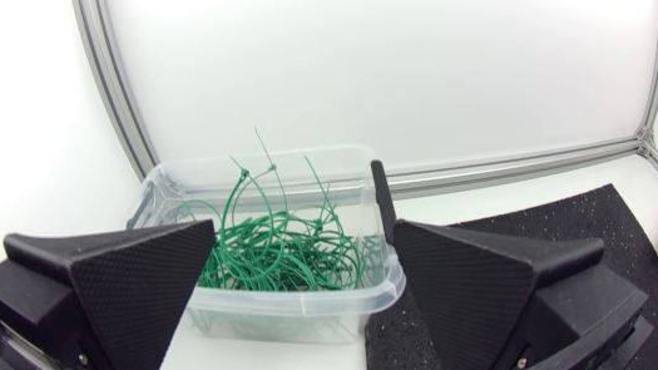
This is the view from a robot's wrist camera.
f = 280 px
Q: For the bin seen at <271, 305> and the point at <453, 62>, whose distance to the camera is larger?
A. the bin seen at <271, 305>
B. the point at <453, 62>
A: B
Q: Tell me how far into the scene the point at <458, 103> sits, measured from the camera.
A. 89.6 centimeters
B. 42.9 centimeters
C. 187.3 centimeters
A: B
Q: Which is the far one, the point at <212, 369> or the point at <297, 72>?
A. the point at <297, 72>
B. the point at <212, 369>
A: A
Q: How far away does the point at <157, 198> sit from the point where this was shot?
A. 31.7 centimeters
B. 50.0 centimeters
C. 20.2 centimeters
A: A
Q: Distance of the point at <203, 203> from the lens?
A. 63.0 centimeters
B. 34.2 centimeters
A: B
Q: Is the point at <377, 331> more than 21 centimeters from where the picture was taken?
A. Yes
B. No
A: A
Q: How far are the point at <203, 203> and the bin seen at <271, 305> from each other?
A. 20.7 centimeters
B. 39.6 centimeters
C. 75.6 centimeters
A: A
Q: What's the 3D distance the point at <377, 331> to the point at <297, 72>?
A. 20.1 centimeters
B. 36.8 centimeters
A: B
